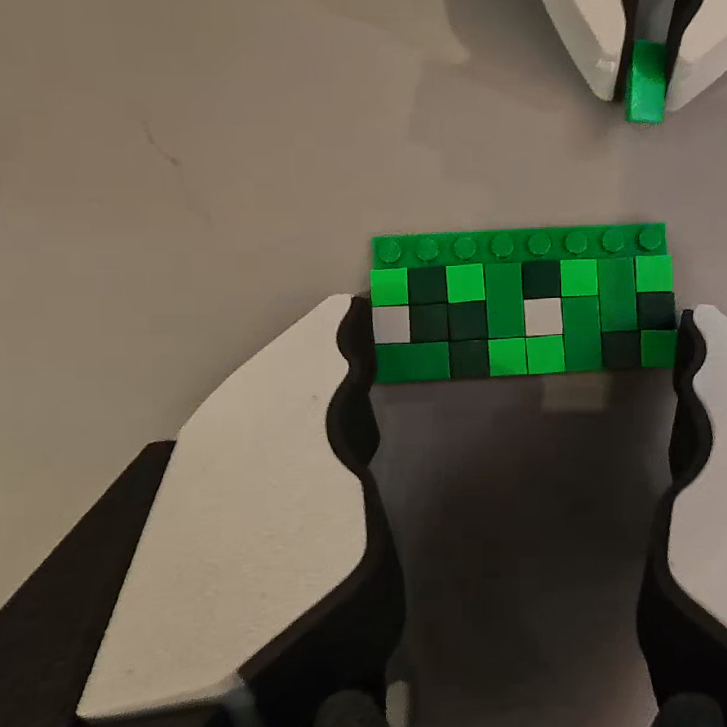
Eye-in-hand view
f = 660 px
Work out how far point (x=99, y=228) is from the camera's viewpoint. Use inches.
6.4 inches
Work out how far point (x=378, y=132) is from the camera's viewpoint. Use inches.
6.0 inches
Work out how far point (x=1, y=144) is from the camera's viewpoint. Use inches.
6.6 inches
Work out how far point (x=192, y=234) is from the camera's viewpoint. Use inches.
6.2 inches
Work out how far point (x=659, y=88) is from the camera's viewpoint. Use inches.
4.9 inches
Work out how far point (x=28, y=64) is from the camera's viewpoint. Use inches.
6.6 inches
